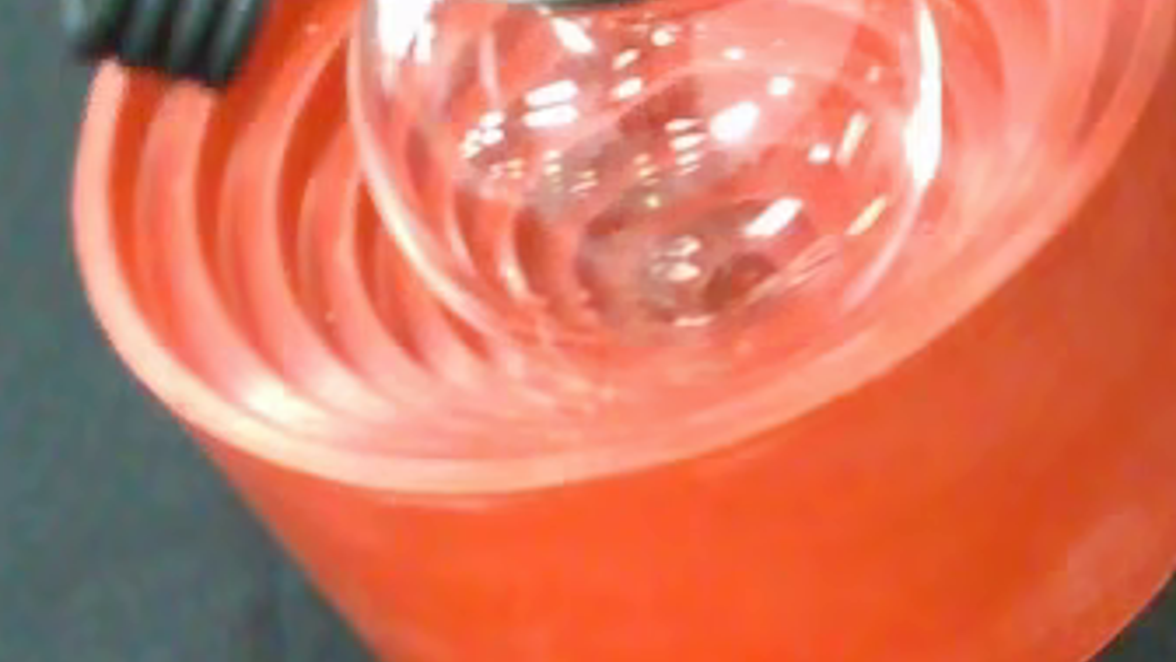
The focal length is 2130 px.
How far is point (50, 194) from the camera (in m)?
0.26
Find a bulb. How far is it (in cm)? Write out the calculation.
Position in the image: (659, 190)
Edge pixels: (381, 213), (940, 82)
Size in pixels = √((940 - 381)² + (213 - 82)²) = 574 px
Real size ≈ 4.8 cm
Depth = focal length × real size / size in pixels = 2130 × 4.8 / 574 = 17.8 cm
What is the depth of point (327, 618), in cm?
21.1
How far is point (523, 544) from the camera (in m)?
0.15
